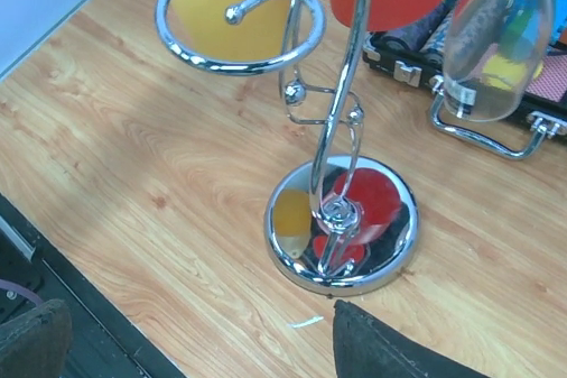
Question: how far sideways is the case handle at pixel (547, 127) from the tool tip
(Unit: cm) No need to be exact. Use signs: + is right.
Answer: 30

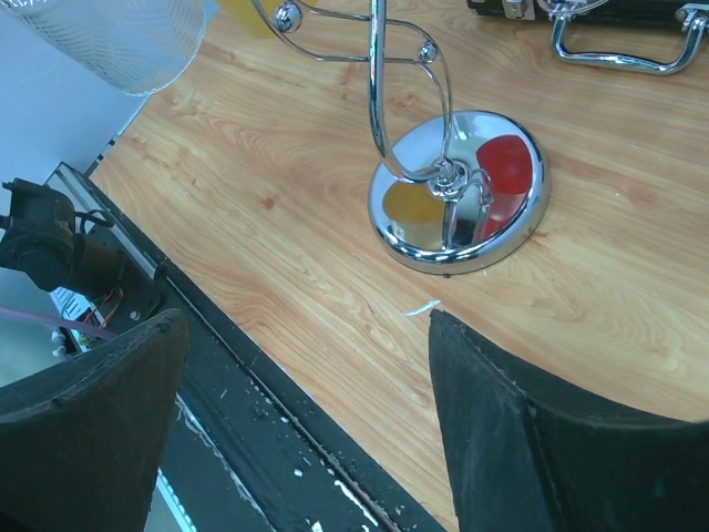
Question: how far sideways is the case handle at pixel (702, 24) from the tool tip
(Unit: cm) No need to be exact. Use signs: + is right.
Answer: 27

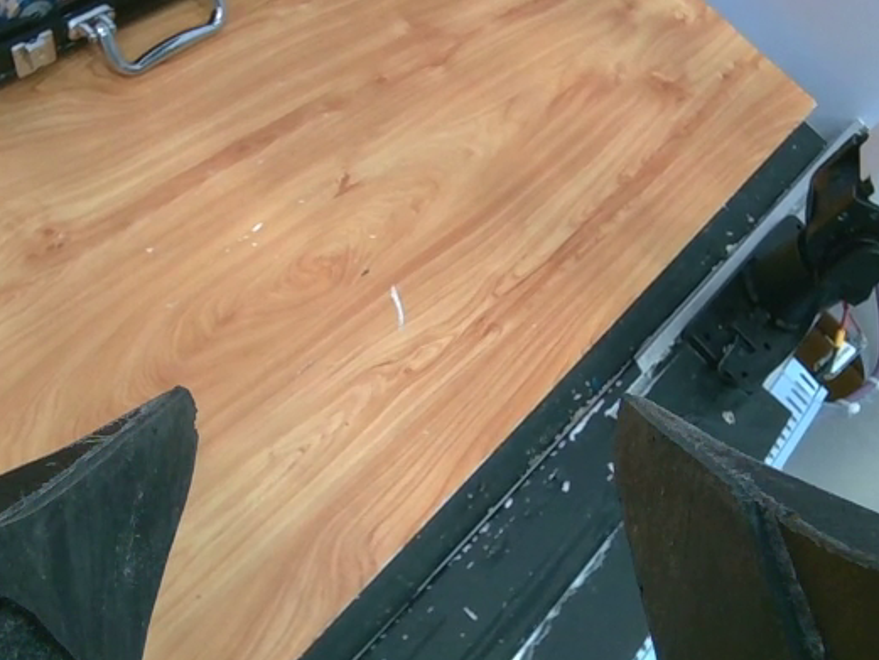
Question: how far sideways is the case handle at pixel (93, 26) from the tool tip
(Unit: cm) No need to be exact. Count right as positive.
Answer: -20

